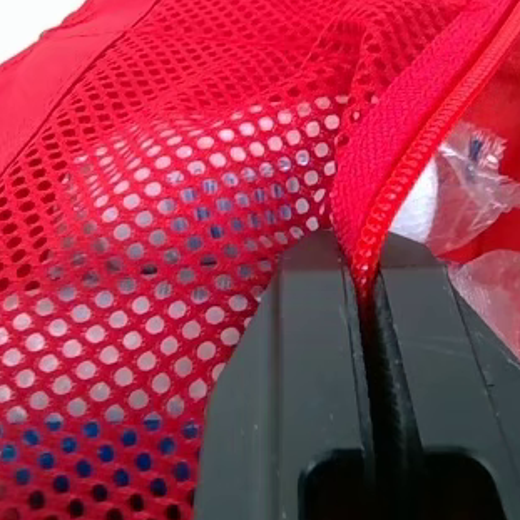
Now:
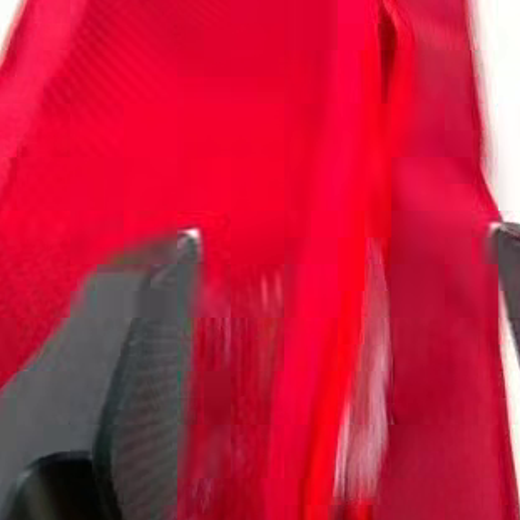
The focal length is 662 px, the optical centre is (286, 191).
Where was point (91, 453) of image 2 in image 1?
on the gripper
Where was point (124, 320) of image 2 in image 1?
on the gripper
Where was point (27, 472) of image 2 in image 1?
on the gripper
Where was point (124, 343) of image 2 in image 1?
on the gripper
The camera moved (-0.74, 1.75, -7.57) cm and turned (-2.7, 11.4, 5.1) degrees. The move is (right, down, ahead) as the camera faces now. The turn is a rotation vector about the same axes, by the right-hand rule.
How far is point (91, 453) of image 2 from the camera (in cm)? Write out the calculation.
In image 1: it moves with the camera, so can't triangulate
Depth: about 5.7 cm
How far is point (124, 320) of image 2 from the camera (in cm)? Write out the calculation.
In image 1: it moves with the camera, so can't triangulate
Depth: about 7.0 cm
